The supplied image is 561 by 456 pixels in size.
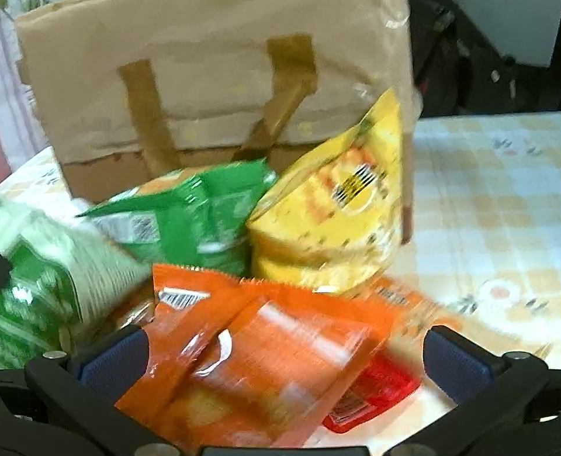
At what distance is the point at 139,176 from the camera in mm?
330

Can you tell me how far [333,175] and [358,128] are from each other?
0.126 feet

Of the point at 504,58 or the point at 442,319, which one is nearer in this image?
the point at 442,319

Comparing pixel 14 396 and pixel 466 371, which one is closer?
pixel 14 396

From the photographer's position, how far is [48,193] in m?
0.525

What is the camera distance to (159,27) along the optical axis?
256 millimetres

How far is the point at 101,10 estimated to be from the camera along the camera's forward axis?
25.4cm

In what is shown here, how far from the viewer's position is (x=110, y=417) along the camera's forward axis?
6.5 centimetres

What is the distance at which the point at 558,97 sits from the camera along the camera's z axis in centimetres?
94.8

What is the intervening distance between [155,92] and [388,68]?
15.6 centimetres

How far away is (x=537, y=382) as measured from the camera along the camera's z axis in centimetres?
7.2

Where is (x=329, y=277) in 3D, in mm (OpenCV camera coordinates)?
(24, 25, 213)

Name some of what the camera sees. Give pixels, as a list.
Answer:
- small red packet (370, 394)
- orange packets (253, 362)

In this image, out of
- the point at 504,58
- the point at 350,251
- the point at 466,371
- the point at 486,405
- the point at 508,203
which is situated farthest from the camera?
the point at 504,58

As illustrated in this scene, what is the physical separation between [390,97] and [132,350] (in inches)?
7.59

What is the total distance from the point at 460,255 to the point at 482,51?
3.231 feet

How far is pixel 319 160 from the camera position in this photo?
0.697ft

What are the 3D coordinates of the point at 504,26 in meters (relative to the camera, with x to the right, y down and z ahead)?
(0.745, -0.670, 1.205)
